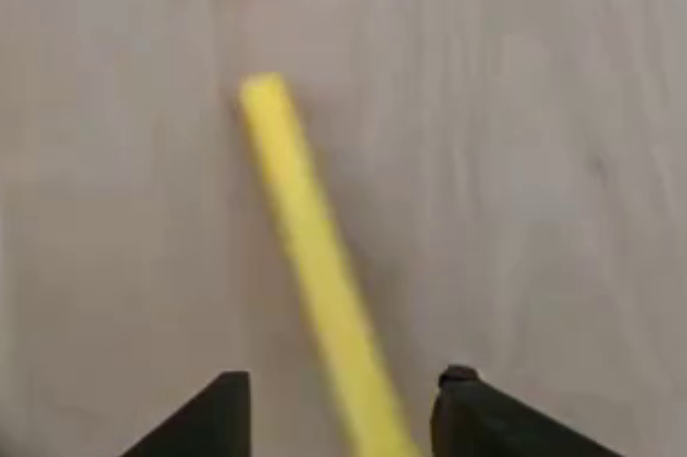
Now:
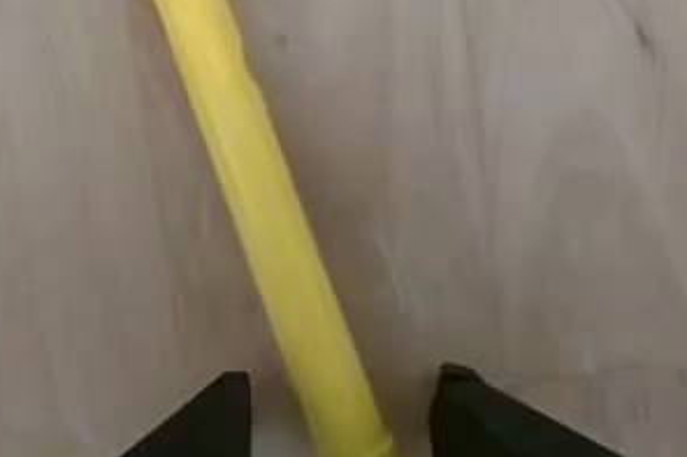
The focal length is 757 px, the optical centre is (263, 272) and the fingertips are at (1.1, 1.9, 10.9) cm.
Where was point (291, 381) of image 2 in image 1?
[340, 398]
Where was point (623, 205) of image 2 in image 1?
[581, 282]
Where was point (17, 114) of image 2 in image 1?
[137, 197]
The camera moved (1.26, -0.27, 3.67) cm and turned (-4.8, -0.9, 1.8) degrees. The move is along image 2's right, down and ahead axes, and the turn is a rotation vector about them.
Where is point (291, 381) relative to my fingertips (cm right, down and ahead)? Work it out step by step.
In image 1: (340, 398)
Lens distortion: small
Corrected for the turn = (340, 398) rotated by (4.8, 0.9, -1.8) degrees = (354, 331)
Parallax in x = 354 - 291 = 63 px
Pixels from centre = 354 - 263 = 91 px
Depth = (focal length * move right - pixels from centre * move ahead) / parallax = (757 * 1.26 - 91 * 3.67) / 63 = (953.82 - 333.97) / 63 = 619.85 / 63 = 9.8 cm
Right of the camera = (x - centre x) * depth / focal length = (291 - 263) * 9.8 / 757 = 0.4 cm
Down from the camera = (y - centre y) * depth / focal length = (381 - 272) * 9.8 / 757 = 1.4 cm
Offset = (right, down, depth) - fingertips = (0.4, 1.4, 9.8) - (1.1, 1.9, 10.9) = (-0.7, -0.5, -1.1) cm
Between the fingers? yes
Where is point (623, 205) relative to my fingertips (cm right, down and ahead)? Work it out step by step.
In image 1: (581, 282)
Lens distortion: small
Corrected for the turn = (581, 282) rotated by (4.8, 0.9, -1.8) degrees = (595, 208)
Parallax in x = 595 - 623 = -28 px
Pixels from centre = 595 - 263 = 332 px
Depth = (focal length * move right - pixels from centre * move ahead) / parallax = (757 * 1.26 - 332 * 3.67) / (-28) = (953.82 - 1218.44) / (-28) = -264.62 / (-28) = 9.5 cm
Right of the camera = (x - centre x) * depth / focal length = (623 - 263) * 9.5 / 757 = 4.5 cm
Down from the camera = (y - centre y) * depth / focal length = (205 - 272) * 9.5 / 757 = -0.8 cm
Offset = (right, down, depth) - fingertips = (4.5, -0.8, 9.5) - (1.1, 1.9, 10.9) = (3.4, -2.7, -1.4) cm
Between the fingers? no
